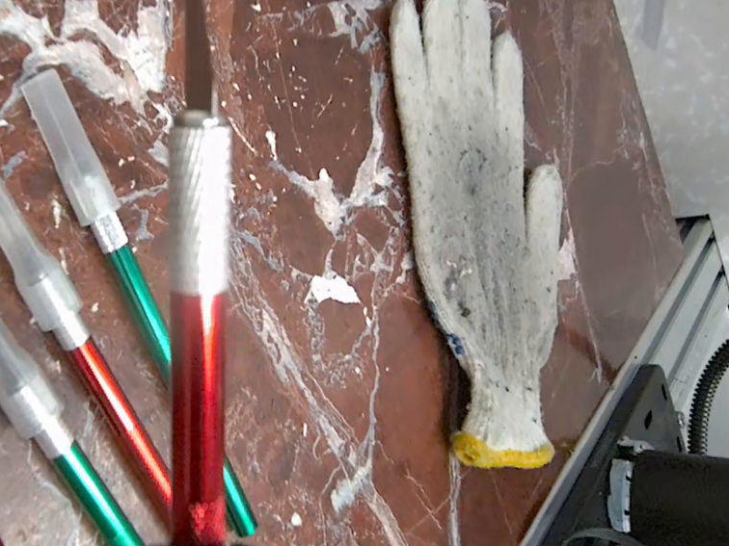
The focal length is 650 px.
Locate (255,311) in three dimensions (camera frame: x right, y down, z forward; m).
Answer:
(-0.039, 0.012, 0.222)

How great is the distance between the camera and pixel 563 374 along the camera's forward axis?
15.86 inches

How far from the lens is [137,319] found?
179 millimetres

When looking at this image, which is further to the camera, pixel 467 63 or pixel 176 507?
pixel 467 63

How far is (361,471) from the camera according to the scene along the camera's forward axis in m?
0.260

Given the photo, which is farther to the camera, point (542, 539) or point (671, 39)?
point (671, 39)

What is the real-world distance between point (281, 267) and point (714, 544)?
0.260m

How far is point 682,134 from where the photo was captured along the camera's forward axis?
639 mm

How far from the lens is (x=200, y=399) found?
8.1 cm

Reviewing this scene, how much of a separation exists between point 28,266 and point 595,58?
452mm

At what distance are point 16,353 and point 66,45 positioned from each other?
0.085 metres

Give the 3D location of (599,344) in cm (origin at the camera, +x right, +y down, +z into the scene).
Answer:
(13.2, 3.8, 44.6)

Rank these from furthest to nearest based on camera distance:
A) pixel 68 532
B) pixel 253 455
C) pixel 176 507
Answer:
pixel 253 455 → pixel 68 532 → pixel 176 507

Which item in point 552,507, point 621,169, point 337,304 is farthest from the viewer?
point 621,169

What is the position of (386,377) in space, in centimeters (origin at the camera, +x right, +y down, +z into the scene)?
(0.5, 3.8, 27.7)

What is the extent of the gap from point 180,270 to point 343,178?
7.72 inches

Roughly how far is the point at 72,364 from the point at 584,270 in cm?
34.7

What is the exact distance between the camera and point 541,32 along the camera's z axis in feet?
1.431

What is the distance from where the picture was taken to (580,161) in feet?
1.504

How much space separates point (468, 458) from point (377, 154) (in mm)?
128

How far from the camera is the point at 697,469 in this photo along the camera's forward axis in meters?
0.391

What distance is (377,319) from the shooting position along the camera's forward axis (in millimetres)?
277

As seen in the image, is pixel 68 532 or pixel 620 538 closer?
pixel 68 532
